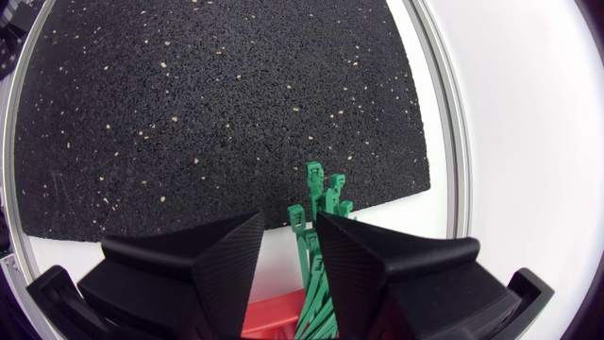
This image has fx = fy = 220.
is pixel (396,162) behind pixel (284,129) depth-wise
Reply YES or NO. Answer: YES
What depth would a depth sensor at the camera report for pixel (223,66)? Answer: 0.186 m
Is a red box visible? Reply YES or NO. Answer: YES
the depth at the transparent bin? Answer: no transparent bin in this image
